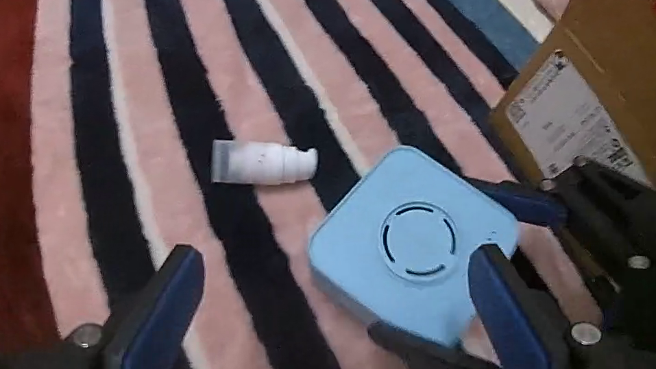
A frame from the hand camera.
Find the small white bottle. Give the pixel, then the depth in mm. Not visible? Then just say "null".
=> (x=263, y=162), 247 mm
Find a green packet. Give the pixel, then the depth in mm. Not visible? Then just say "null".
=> null
